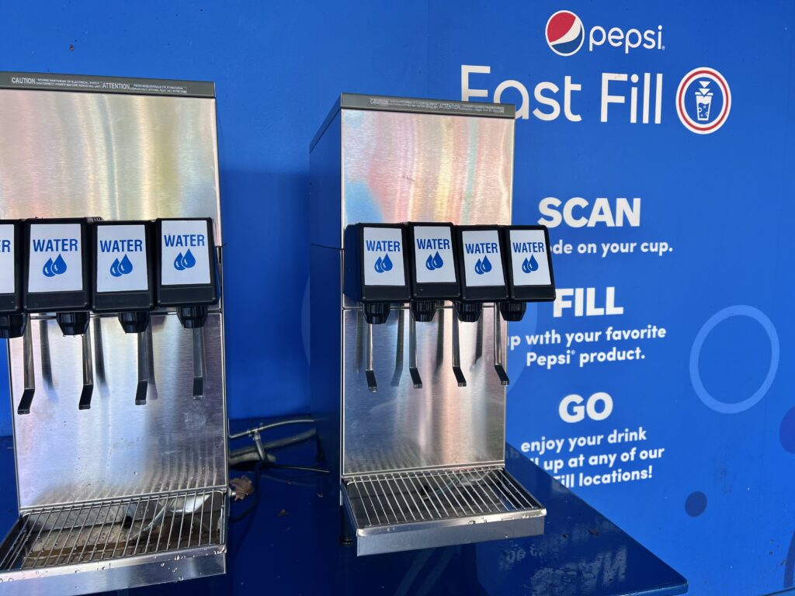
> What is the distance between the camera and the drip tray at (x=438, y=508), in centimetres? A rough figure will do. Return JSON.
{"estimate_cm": 116}
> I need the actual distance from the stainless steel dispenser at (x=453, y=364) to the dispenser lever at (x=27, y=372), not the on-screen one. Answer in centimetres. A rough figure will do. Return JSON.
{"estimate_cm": 62}
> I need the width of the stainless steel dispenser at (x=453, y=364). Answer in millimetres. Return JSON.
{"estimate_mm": 296}
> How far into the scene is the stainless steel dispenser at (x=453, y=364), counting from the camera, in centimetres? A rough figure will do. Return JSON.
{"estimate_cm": 123}
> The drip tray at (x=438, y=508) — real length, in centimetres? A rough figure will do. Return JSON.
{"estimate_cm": 29}
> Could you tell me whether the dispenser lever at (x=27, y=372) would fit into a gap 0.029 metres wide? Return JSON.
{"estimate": true}
